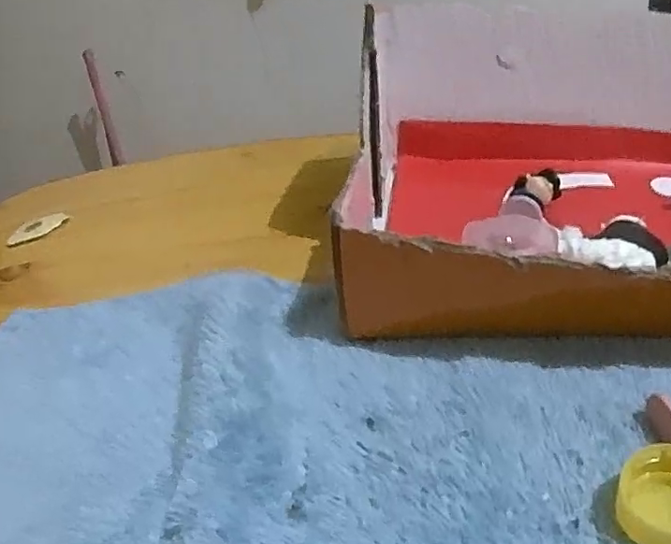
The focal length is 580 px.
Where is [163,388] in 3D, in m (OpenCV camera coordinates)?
(-0.062, 0.038, 0.195)

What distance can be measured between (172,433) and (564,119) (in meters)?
0.289

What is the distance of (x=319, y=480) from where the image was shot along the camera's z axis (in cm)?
14.9

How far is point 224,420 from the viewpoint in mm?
176

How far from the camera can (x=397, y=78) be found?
341 millimetres

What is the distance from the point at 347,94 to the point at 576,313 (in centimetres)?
105.8

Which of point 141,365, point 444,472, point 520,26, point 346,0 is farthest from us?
point 346,0

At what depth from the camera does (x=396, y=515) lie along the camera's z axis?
13.5 cm

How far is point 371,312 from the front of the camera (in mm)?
194

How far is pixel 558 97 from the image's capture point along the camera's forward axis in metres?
0.329

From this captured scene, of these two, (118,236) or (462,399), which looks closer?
(462,399)

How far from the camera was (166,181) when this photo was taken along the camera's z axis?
16.29 inches

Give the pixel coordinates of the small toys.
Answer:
(601, 250)

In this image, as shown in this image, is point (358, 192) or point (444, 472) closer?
point (444, 472)

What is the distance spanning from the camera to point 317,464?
155 mm

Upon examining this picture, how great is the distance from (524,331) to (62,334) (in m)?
0.197

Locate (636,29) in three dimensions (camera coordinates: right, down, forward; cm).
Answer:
(17.1, -16.2, 30.2)

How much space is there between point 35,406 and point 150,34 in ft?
3.716
